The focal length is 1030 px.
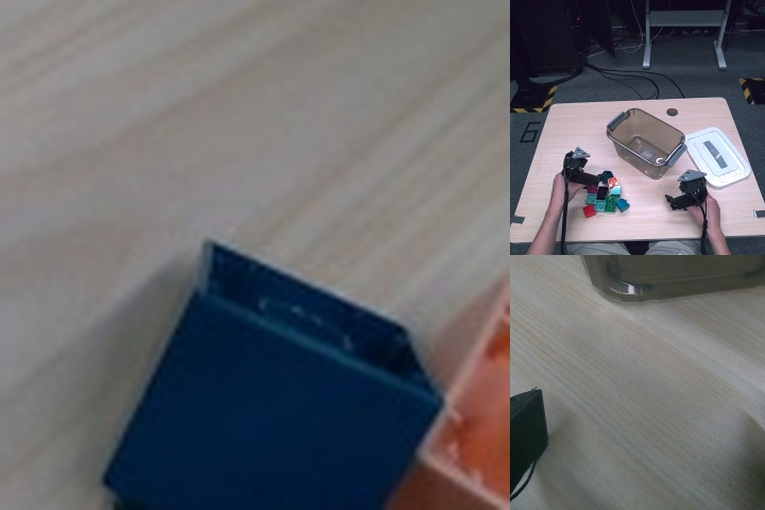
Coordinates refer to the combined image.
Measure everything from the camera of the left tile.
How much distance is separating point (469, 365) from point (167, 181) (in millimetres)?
55

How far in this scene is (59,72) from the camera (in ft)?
0.563

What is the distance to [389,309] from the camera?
0.169m

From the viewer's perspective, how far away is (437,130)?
18.7cm

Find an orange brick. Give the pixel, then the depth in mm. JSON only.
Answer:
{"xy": [503, 450], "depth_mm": 140}

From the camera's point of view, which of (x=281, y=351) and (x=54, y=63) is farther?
(x=54, y=63)

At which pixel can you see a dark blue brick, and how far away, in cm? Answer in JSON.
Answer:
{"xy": [271, 422], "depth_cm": 13.1}

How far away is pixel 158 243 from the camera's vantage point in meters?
0.163

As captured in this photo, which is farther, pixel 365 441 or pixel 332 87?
pixel 332 87

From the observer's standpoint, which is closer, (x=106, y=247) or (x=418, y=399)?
(x=418, y=399)

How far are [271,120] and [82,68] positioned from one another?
33mm

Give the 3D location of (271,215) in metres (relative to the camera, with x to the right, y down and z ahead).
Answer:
(0.002, -0.006, 0.171)

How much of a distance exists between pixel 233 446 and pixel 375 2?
9.7 centimetres

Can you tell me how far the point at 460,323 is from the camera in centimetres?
15.7

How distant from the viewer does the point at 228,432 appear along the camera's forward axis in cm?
13.1

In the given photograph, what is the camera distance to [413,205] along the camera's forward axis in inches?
7.04

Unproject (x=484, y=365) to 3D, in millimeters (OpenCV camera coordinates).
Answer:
(29, 15, 147)

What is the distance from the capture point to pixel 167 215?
16.5 cm
